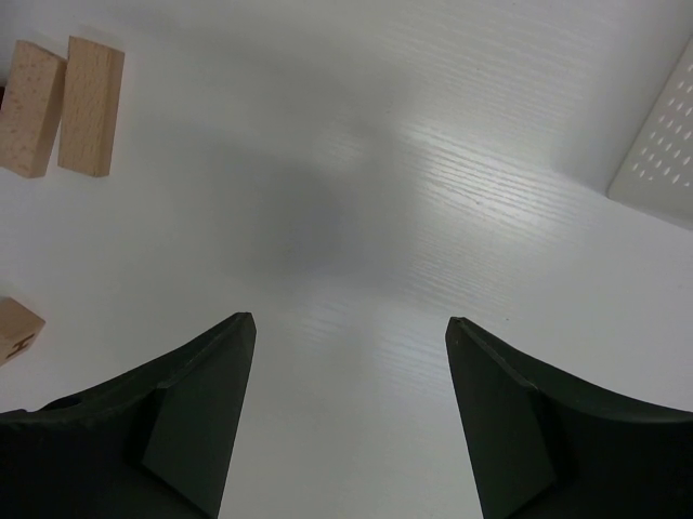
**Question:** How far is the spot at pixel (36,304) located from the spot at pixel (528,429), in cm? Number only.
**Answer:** 33.4

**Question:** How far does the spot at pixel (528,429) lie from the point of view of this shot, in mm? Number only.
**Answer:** 79

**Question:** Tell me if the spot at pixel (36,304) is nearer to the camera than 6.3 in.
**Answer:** no

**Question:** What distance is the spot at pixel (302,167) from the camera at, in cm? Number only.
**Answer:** 25.7

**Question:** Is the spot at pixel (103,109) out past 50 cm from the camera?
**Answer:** no

